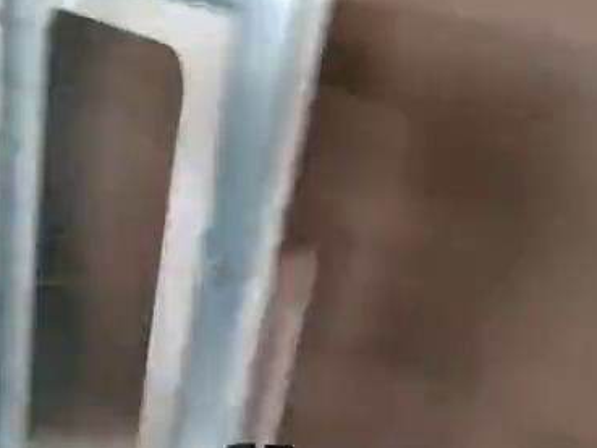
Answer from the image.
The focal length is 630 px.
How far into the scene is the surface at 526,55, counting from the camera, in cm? The z-distance from the camera to the surface at 526,55 is 18.5 cm.
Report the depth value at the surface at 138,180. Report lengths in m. The z-distance from the camera to the surface at 138,180 is 0.252 m.
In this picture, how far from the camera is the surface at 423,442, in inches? In this image, the depth of the surface at 423,442 is roughly 8.9 in.
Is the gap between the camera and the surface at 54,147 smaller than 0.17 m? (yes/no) No.
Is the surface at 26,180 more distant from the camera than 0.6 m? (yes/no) No.
